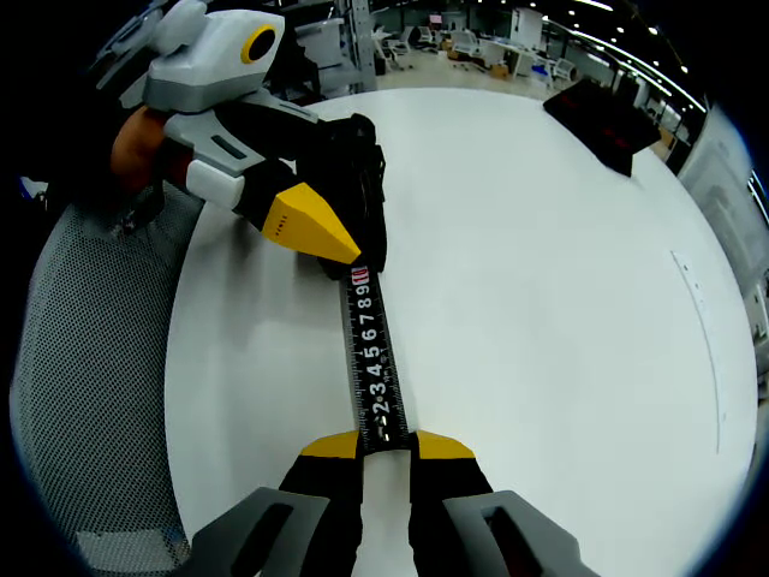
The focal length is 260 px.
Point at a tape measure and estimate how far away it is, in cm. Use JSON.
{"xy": [382, 427], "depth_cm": 10.9}
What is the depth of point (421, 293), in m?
0.16
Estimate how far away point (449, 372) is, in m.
0.14
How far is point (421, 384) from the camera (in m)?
0.14
